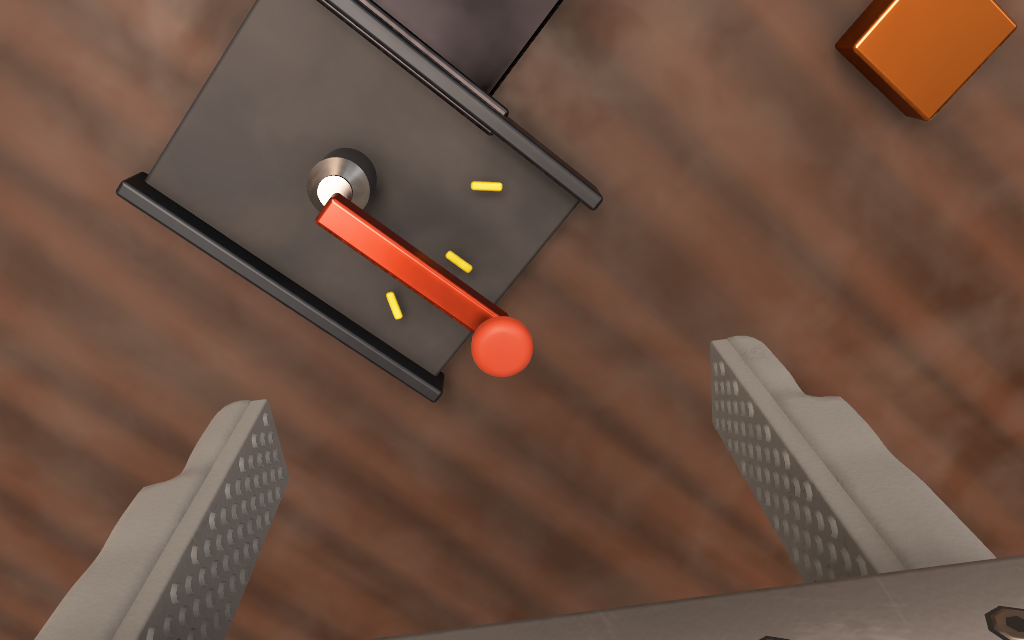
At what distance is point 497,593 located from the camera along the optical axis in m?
0.445

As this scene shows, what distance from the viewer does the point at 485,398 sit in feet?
1.307

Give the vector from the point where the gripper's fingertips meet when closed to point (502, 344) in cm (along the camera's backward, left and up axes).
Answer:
(-13.2, 0.0, 1.0)

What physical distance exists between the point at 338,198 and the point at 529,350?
0.302 feet

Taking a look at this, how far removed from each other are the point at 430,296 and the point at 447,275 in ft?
0.035

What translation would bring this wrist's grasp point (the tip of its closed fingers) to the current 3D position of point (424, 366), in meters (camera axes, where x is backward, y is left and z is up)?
(-0.218, 0.039, -0.004)

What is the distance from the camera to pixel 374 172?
340mm

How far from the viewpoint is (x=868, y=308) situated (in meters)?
0.388

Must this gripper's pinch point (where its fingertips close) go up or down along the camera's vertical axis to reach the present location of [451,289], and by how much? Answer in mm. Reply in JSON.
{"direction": "up", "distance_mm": 31}

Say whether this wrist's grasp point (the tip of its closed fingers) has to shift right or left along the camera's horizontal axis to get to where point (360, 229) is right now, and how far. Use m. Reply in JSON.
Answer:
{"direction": "left", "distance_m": 0.054}

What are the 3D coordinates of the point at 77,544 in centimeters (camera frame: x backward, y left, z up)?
(-42.2, 23.7, -12.2)

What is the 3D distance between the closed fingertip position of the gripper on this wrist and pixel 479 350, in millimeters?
133

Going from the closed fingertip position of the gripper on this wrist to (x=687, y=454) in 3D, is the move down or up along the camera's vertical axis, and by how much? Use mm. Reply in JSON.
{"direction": "down", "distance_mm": 53}

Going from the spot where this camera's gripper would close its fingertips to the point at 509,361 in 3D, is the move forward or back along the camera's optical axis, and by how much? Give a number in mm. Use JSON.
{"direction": "forward", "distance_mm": 135}

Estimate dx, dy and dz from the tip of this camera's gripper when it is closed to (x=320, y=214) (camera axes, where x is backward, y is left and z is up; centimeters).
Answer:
(-12.7, 6.8, 5.9)

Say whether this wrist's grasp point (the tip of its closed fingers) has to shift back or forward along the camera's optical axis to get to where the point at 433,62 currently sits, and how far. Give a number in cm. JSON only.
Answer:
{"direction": "forward", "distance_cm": 15.5}

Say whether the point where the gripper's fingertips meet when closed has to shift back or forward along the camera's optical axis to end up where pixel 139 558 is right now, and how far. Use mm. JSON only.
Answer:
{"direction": "back", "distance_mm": 51}

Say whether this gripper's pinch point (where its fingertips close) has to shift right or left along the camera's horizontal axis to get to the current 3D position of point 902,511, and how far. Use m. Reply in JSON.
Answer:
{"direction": "right", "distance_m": 0.054}

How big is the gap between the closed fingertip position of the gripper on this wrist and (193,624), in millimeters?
70
